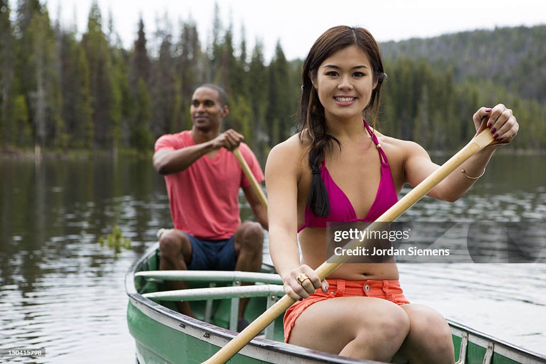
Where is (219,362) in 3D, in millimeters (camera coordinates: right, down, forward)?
(-246, 838, 2967)

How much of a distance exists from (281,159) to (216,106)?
11.9 feet

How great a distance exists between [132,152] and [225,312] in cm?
6049

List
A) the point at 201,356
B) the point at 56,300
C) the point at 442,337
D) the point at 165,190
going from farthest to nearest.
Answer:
the point at 165,190 → the point at 56,300 → the point at 201,356 → the point at 442,337

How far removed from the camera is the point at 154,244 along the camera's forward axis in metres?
6.68

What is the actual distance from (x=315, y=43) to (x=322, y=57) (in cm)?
8

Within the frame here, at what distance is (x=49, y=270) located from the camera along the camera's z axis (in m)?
9.80

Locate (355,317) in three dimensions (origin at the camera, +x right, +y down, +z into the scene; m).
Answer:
(0.33, 0.53, 2.51)

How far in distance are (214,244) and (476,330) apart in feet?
9.28

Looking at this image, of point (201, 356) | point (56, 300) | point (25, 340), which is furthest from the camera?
point (56, 300)

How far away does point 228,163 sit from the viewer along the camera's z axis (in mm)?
6148

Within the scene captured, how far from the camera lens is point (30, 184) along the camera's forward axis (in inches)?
1058

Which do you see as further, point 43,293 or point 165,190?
point 165,190

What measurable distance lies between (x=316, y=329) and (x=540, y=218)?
52.2 feet

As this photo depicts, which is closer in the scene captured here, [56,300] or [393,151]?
[393,151]

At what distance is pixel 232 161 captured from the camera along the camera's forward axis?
243 inches

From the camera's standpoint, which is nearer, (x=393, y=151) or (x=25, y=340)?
(x=393, y=151)

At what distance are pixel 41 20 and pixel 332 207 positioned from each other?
64.1 metres

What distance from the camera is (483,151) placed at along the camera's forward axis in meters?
2.67

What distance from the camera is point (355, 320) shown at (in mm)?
2514

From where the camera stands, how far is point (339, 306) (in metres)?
2.57

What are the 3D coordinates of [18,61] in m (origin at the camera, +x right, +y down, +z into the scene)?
(-23.55, -11.14, 59.19)

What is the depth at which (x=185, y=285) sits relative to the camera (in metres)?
5.70
